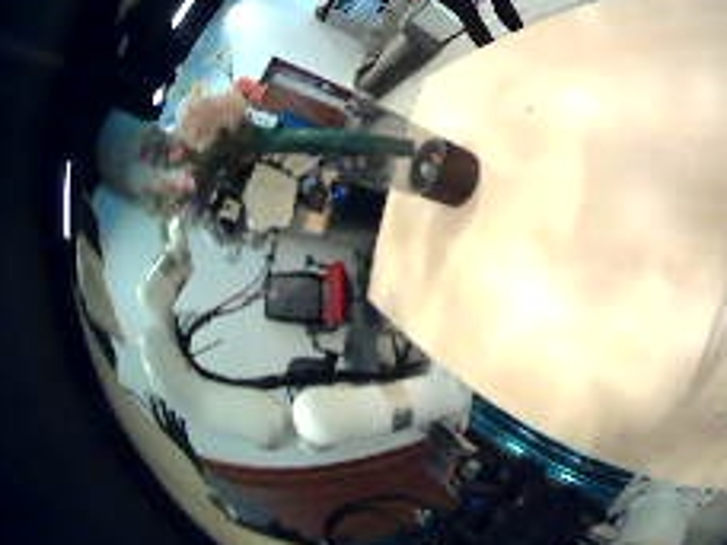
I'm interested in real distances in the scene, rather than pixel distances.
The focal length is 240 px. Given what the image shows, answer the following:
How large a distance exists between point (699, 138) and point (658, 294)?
0.19 meters

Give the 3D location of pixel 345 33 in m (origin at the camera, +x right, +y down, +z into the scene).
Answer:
(-0.828, -3.644, 2.959)

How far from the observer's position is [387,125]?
31.6 centimetres

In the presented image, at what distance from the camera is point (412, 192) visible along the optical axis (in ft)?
1.32

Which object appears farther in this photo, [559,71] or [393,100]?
[393,100]

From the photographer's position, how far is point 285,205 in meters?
0.47

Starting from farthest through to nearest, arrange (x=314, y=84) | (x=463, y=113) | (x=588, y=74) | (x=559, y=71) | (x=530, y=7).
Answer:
(x=314, y=84) → (x=530, y=7) → (x=463, y=113) → (x=559, y=71) → (x=588, y=74)

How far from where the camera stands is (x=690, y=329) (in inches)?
3.30

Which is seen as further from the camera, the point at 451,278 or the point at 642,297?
the point at 451,278

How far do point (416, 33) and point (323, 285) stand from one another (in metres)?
2.77

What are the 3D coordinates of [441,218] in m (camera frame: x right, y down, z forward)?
(0.156, -0.110, 0.477)

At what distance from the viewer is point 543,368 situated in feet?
0.84

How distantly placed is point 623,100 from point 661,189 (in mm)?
143

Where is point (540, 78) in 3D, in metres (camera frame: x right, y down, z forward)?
(0.263, -0.333, 0.238)

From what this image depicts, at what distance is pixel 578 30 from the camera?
14.7 centimetres

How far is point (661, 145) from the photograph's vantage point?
86mm

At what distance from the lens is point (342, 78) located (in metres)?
3.27

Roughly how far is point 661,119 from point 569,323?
0.29 m

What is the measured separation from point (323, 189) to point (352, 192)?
3.202 feet

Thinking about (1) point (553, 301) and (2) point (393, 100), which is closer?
(1) point (553, 301)

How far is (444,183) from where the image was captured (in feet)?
1.21

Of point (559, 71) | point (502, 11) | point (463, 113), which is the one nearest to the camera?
point (559, 71)

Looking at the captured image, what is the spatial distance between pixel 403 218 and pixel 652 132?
1.886ft
